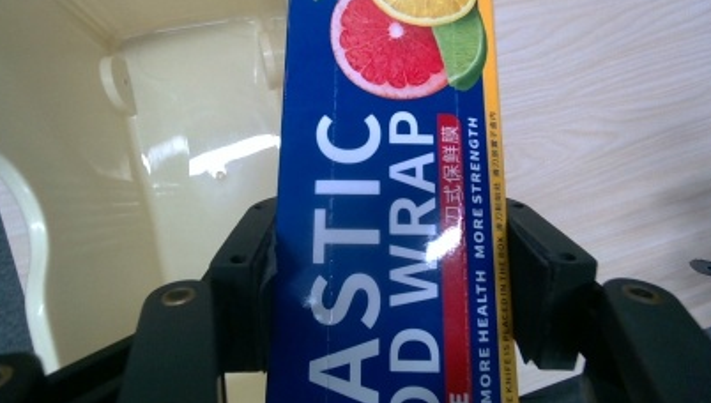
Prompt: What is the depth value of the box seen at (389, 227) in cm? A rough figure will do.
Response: 9

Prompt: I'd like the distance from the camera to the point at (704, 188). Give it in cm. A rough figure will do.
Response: 45

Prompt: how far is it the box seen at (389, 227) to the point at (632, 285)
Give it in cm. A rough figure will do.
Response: 5

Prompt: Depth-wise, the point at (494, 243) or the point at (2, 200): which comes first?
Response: point at (494, 243)

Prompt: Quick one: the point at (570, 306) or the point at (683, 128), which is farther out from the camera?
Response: point at (683, 128)

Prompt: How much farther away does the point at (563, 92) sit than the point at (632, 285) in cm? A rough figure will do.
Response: 35

